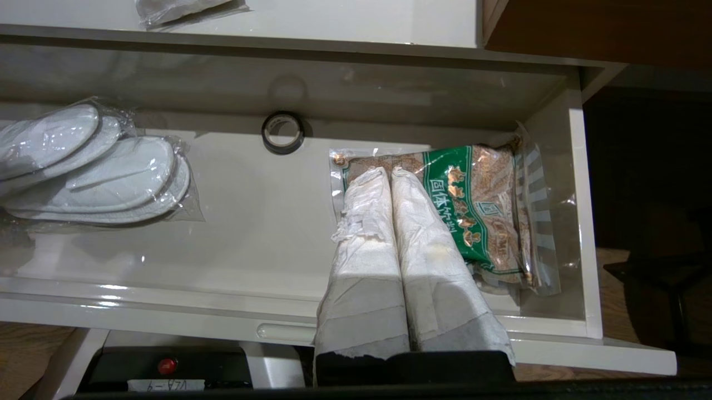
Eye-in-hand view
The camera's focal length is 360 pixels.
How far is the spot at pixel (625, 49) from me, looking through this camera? about 32 cm
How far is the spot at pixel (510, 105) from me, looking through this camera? about 46 cm
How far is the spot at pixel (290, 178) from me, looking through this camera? about 53 cm
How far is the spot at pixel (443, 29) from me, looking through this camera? about 34 cm
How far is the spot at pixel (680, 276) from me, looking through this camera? about 87 cm
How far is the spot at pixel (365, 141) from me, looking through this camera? about 54 cm
